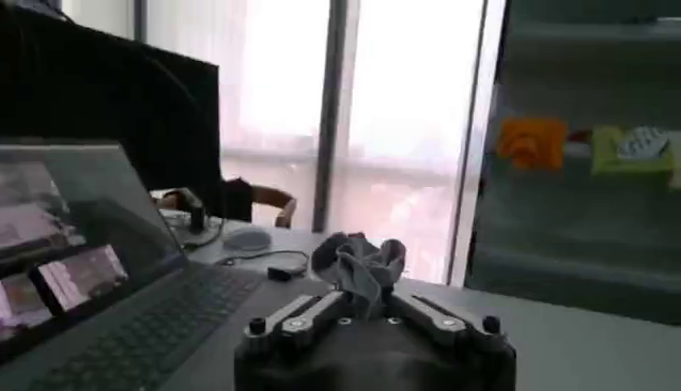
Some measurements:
Tell me the distance from the viewpoint to pixel (x=148, y=225). Round it.
0.5 m, roughly.
Give me the depth of pixel (x=266, y=103). Round it.
Roughly 1.9 m.
What's the difference between how far pixel (x=324, y=197) is and how far pixel (x=321, y=292) is from the camera? Round it.
Something like 1.3 m.
